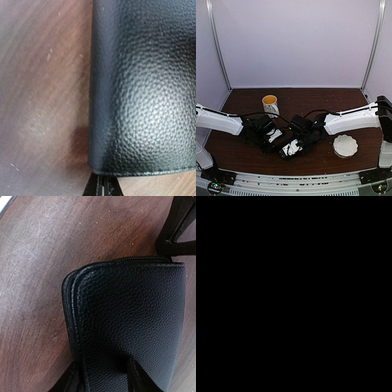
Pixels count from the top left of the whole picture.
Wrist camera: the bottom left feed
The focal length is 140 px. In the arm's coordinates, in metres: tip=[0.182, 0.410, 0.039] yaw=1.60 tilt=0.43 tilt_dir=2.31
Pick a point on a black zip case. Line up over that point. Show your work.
Black zip case: at (132, 314)
Going straight down, the gripper lands at: (104, 367)
Error right in the picture ≈ 0.018 m
Error up in the picture ≈ 0.040 m
Picture right, in the arm's axes = (cos(yaw), sin(yaw)) = (cos(1.60), sin(1.60)) = (-0.029, 1.000)
Picture up, in the arm's axes = (-sin(yaw), cos(yaw)) = (-1.000, -0.029)
Move = error right × picture right + error up × picture up = 0.018 × (-0.029, 1.000) + 0.040 × (-1.000, -0.029) = (-0.041, 0.017) m
Goal = tip + move = (0.182, 0.410) + (-0.041, 0.017) = (0.141, 0.427) m
Length of the move = √((-0.041)² + 0.017²) = 0.044 m
Lined up before moving (within 0.02 m)? 0.044 ≥ 0.02, so no
